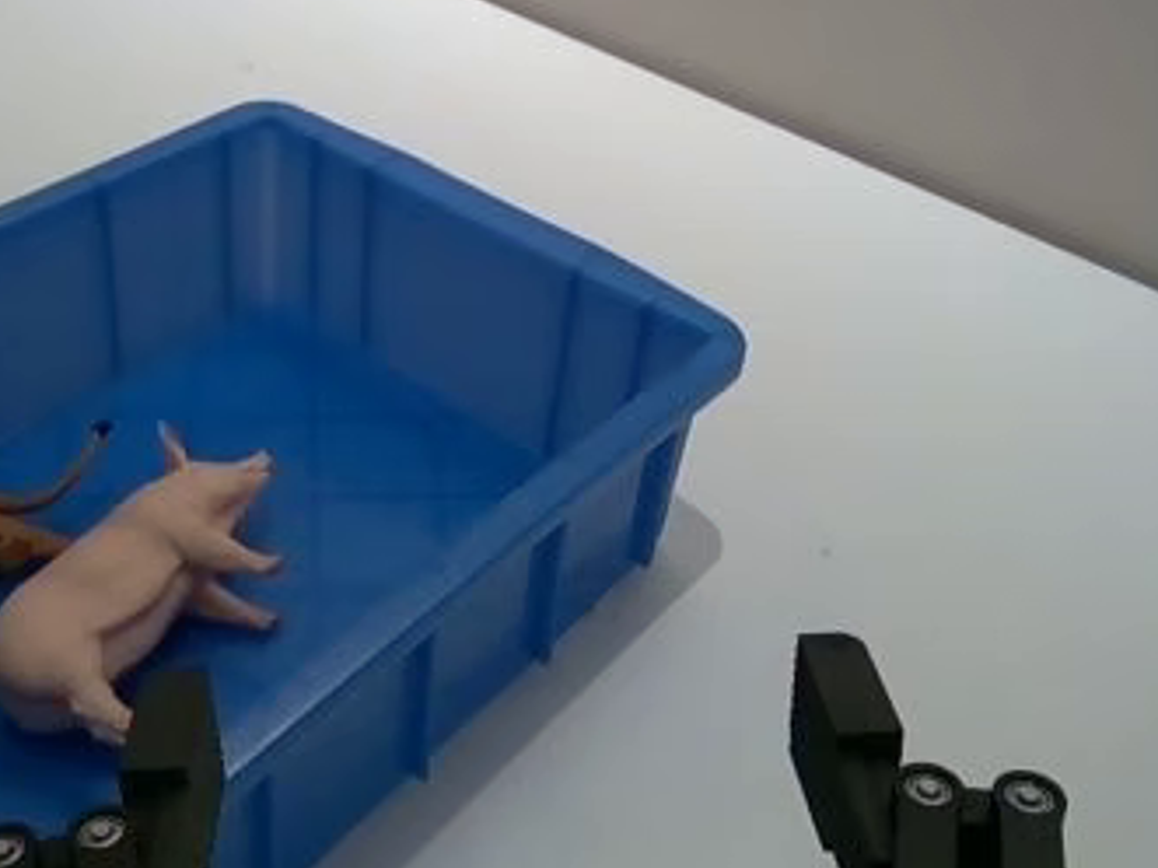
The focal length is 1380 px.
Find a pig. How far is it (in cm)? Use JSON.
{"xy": [89, 617], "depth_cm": 31.5}
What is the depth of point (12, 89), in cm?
57.6
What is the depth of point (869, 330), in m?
0.486
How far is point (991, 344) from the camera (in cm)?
48.6
